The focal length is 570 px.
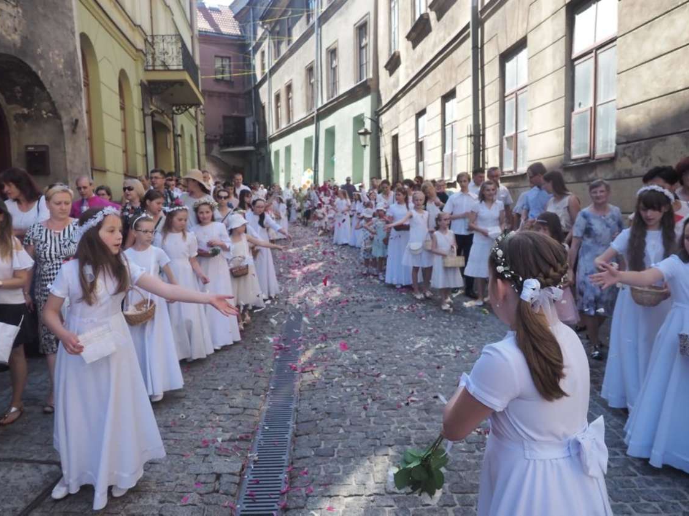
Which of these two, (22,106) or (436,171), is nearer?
(22,106)

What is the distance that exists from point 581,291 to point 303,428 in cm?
325

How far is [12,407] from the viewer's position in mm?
4389

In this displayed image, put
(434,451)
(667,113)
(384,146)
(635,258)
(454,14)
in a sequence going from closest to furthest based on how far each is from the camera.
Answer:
(434,451)
(635,258)
(667,113)
(454,14)
(384,146)

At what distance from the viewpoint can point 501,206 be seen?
8.44 metres

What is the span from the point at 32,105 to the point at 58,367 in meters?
6.73

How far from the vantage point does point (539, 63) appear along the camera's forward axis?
390 inches

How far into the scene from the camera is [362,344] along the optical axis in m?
6.59

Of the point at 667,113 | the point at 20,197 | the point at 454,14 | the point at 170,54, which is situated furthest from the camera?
the point at 170,54

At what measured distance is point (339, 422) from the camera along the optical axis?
4.42 meters

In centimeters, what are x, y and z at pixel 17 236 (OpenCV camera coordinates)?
(-317, -21, 543)

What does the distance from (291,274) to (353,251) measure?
4001 mm

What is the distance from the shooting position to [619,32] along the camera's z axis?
7607mm

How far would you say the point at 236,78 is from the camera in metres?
41.8

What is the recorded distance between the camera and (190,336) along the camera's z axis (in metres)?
5.99

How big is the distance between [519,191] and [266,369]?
7001mm

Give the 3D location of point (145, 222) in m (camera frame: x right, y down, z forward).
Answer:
(-1.73, -0.31, 4.89)

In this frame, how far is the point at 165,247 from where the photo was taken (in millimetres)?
5949

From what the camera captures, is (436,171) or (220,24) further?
(220,24)

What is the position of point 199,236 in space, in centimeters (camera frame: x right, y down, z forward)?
(-172, -25, 668)

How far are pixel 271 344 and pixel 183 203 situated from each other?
7.23 feet

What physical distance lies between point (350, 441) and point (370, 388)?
1088 millimetres

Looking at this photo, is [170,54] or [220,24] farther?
[220,24]
